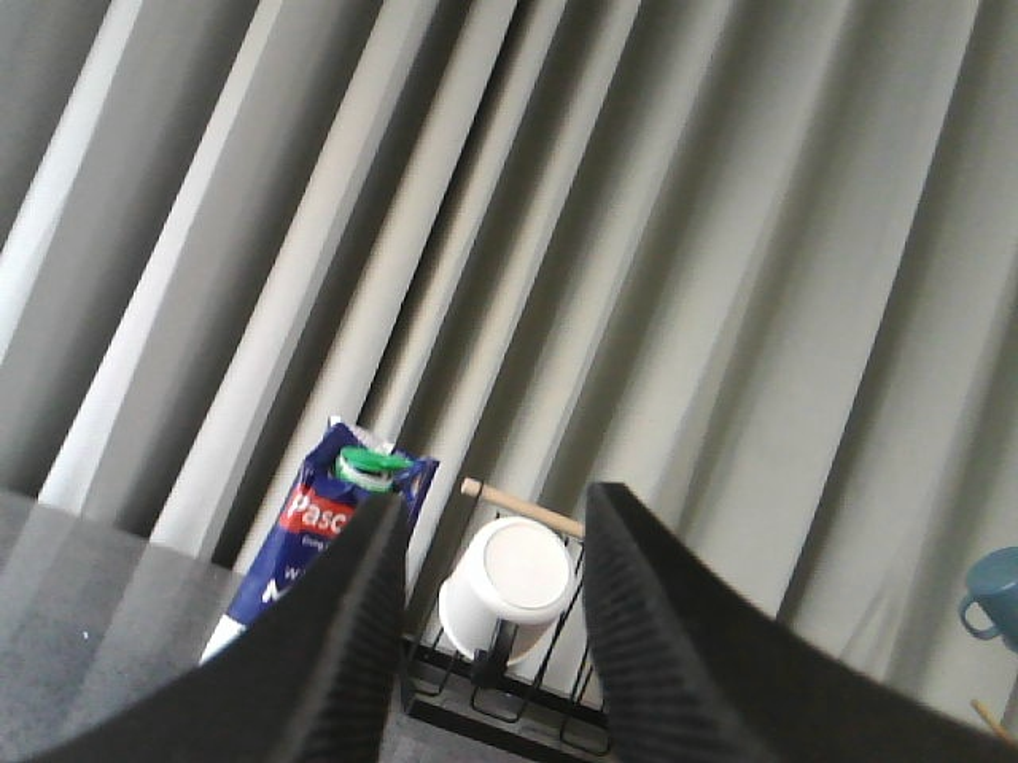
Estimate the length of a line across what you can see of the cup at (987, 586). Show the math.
Physical size: about 8.3 cm
Endpoints: (987, 555), (987, 639)
Size in the image = 639 - 555 = 84 px
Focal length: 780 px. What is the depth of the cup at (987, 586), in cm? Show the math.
Depth = focal length * physical size / size in the image = 780 * 8.3 / 84 = 77.1 cm
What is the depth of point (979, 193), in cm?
89.7
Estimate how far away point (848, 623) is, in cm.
88.7
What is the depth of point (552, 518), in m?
0.681
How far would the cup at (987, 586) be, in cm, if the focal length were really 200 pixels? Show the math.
Depth = focal length * physical size / size in the image = 200 * 8.3 / 84 = 19.8 cm
